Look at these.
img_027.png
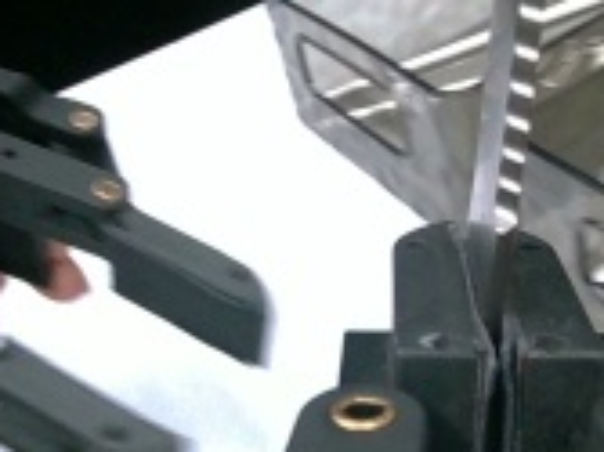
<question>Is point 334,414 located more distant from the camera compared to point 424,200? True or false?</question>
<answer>false</answer>
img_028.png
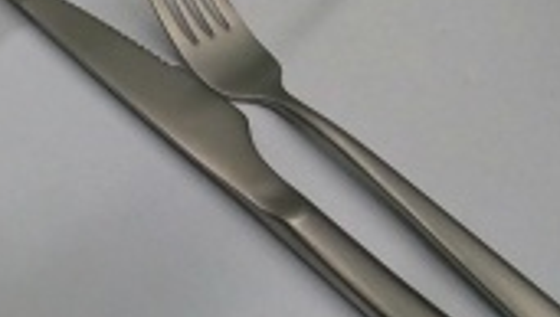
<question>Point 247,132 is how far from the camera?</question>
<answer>0.183 metres</answer>
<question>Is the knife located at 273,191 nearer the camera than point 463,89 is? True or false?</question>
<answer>true</answer>
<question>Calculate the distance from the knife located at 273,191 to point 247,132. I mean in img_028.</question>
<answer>0.021 metres</answer>
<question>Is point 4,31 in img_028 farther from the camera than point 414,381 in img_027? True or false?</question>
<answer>true</answer>
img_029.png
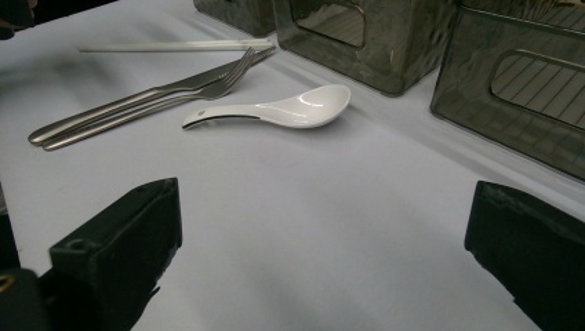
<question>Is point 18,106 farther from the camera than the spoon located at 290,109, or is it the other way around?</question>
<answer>point 18,106</answer>
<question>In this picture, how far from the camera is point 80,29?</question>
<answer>0.412 metres</answer>
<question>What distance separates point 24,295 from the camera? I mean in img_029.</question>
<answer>0.048 metres</answer>
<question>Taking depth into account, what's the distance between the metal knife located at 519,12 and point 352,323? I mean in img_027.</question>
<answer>0.225 metres</answer>
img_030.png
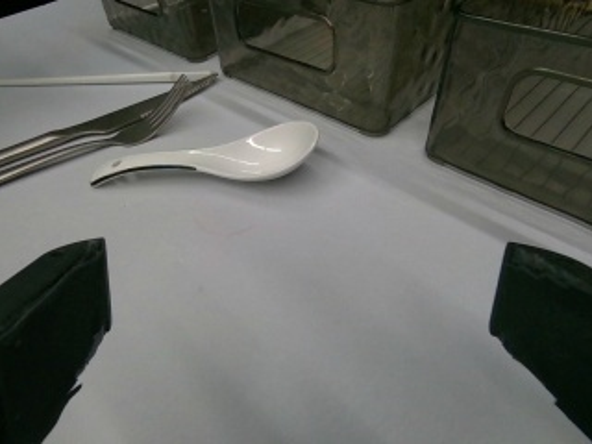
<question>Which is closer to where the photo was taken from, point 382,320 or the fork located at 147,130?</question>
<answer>point 382,320</answer>
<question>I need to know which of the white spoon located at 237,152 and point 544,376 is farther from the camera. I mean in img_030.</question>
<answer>the white spoon located at 237,152</answer>
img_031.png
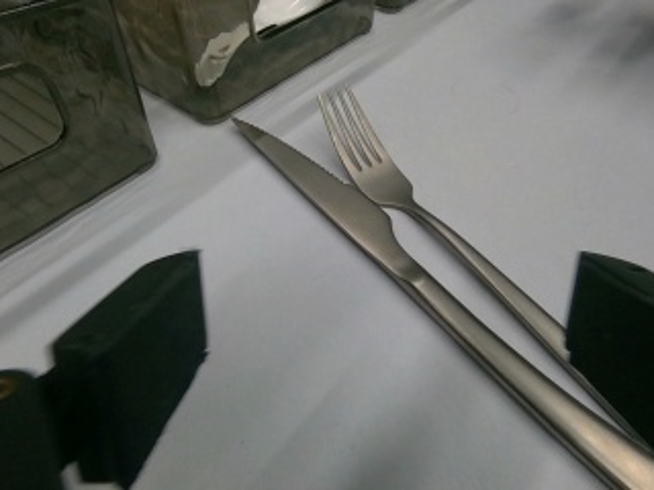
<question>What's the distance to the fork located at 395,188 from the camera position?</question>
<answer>0.200 metres</answer>
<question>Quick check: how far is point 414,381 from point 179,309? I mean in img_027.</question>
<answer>0.105 metres</answer>
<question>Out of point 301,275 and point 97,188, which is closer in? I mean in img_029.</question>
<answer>point 301,275</answer>
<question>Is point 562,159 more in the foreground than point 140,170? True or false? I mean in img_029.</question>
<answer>true</answer>
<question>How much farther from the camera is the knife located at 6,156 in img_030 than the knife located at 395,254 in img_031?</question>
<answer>0.065 metres</answer>
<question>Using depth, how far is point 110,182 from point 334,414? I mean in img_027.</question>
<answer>0.120 metres</answer>
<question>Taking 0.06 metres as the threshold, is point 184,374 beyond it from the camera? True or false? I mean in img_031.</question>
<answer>true</answer>
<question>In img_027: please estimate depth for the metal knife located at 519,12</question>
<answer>0.079 metres</answer>
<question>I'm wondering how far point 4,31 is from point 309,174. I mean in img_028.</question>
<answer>0.098 metres</answer>
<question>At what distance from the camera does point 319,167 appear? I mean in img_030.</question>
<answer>0.227 metres</answer>
